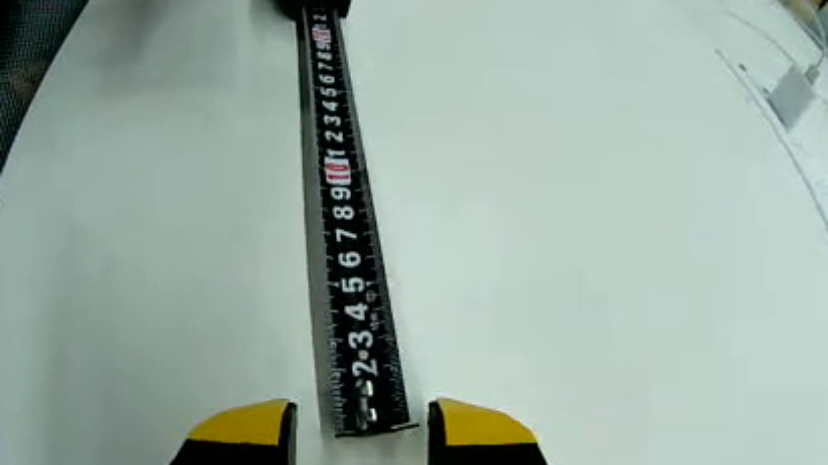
What does the tape measure measure across?
Answer: It's about 2.4 cm across.
